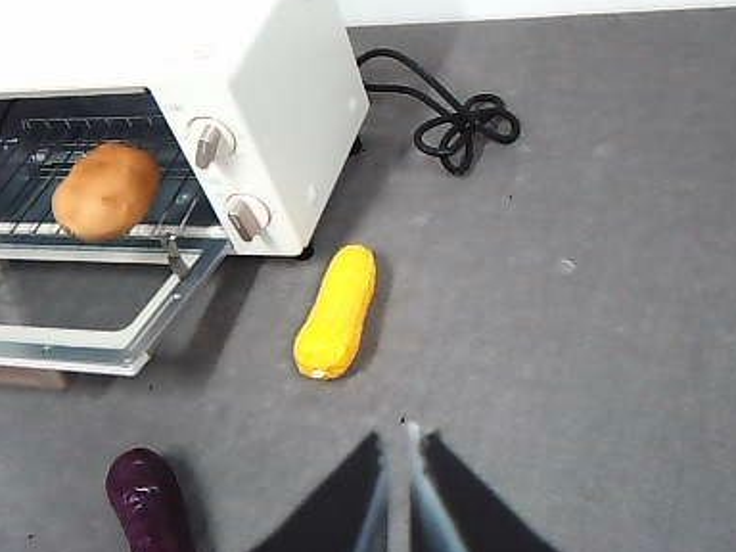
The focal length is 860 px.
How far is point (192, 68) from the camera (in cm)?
60.2
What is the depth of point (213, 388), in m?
0.67
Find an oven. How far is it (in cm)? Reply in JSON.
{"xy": [207, 58], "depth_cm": 60.8}
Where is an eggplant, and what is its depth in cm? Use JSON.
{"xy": [144, 489], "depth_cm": 57.4}
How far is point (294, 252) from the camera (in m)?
0.72
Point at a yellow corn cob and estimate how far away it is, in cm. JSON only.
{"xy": [326, 344], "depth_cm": 63.0}
